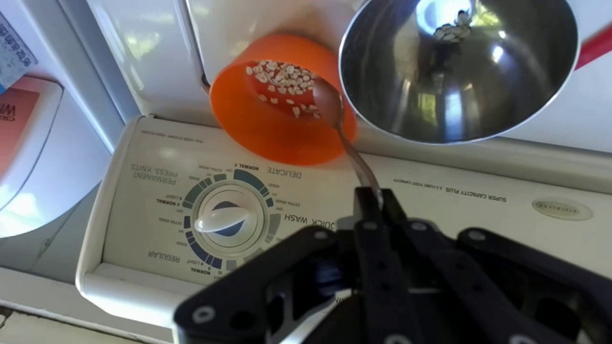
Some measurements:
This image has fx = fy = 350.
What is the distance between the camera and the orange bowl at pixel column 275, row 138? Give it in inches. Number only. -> 13
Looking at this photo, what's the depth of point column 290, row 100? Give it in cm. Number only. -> 32
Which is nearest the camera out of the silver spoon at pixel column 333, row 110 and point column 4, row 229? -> silver spoon at pixel column 333, row 110
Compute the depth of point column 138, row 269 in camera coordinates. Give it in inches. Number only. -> 13
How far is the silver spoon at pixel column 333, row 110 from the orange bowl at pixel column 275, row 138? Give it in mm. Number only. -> 64
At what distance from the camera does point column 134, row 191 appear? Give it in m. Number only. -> 0.34
